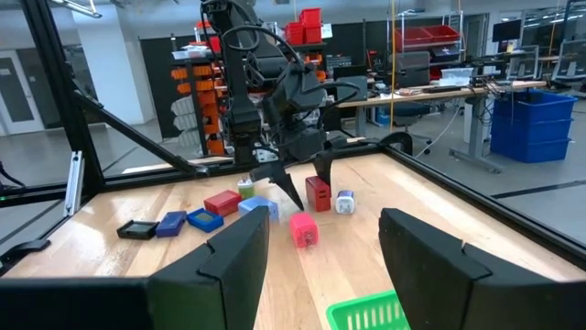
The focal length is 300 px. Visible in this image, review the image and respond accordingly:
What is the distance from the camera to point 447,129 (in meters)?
3.832

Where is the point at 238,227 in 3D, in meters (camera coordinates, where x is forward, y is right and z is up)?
(0.085, -0.016, -0.017)

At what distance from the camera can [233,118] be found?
681 mm

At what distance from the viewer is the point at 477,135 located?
9.568 feet

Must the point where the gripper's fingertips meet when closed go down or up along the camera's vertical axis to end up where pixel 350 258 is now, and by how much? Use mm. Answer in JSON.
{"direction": "down", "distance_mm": 99}

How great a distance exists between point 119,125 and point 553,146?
3517mm

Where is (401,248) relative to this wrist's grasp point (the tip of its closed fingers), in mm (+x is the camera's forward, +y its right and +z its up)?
(-22, 21, -5)

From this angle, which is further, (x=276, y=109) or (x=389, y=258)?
(x=276, y=109)

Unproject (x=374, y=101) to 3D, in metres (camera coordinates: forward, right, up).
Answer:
(2.285, 0.612, 0.517)

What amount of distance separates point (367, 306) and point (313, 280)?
109 millimetres

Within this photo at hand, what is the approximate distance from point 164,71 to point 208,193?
3811mm

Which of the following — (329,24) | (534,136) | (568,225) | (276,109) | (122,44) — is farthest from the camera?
(122,44)

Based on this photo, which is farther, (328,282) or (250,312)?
(328,282)

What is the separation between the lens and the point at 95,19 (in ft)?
14.468

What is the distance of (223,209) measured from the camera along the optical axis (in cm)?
52.6

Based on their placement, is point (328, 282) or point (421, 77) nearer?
point (328, 282)

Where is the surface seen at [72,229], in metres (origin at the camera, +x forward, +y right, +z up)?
(0.535, -0.402, -0.110)

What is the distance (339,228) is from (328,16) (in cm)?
450.2

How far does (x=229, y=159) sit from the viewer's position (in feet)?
2.679

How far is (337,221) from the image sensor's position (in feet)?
1.582

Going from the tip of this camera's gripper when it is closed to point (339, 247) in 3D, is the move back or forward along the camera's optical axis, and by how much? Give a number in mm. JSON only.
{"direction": "forward", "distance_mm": 305}

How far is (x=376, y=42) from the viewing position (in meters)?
4.387

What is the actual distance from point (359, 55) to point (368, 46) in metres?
0.184

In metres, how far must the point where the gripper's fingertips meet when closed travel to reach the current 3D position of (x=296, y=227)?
0.315

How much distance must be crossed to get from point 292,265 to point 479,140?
3161 mm

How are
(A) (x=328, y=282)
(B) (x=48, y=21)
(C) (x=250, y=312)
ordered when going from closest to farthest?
(C) (x=250, y=312)
(A) (x=328, y=282)
(B) (x=48, y=21)

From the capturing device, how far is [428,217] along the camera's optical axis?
1.523 ft
